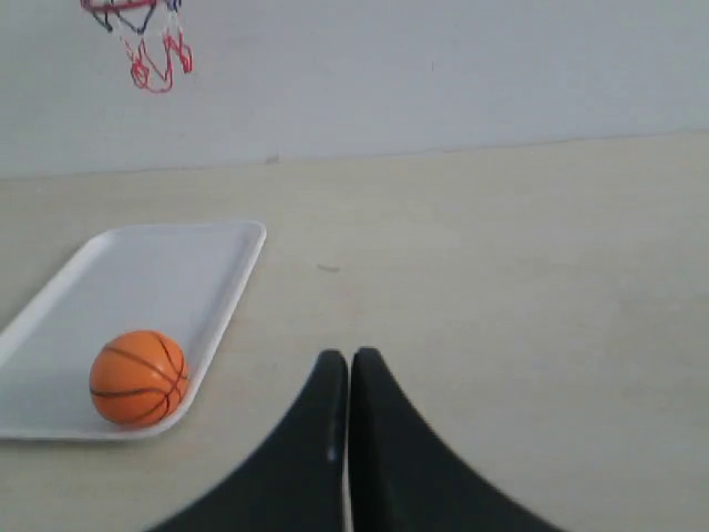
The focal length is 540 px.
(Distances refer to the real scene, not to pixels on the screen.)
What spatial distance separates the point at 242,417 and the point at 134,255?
264 mm

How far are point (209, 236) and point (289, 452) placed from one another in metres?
0.517

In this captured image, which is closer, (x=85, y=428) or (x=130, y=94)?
(x=85, y=428)

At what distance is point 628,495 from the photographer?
290mm

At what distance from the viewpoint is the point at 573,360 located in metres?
0.372

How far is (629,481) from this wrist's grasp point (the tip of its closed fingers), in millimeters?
250

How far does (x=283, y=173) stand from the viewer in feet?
2.259

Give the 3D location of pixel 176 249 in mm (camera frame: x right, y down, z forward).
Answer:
(-180, 6, 560)

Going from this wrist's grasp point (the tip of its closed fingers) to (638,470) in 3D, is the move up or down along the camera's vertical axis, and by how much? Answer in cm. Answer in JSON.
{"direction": "down", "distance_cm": 9.2}

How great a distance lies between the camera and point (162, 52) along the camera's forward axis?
0.654 meters

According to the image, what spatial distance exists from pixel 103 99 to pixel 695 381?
0.697 m

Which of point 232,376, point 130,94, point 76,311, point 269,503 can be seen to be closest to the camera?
point 269,503

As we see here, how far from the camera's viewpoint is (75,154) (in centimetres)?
75.5

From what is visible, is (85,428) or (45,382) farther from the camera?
(45,382)

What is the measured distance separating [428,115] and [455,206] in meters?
0.150

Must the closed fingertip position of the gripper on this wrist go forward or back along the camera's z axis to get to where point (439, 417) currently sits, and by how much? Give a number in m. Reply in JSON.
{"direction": "forward", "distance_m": 0.228}

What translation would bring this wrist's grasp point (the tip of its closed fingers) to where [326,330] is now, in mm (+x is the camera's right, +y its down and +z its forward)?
(-20, 37, 309)

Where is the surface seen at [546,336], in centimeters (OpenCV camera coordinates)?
(13.9, 6.6, 39.4)

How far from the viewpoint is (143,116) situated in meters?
0.709

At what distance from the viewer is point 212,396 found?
0.389 metres

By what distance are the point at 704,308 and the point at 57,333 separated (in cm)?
51.1

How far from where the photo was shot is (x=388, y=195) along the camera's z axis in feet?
1.976

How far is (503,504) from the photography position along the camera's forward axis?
6.5 centimetres

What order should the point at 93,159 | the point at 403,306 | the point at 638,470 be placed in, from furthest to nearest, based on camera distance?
1. the point at 93,159
2. the point at 403,306
3. the point at 638,470

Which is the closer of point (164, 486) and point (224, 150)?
point (164, 486)

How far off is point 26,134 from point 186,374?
554 mm

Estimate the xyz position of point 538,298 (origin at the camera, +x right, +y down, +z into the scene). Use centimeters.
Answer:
(14.5, 4.3, 42.8)
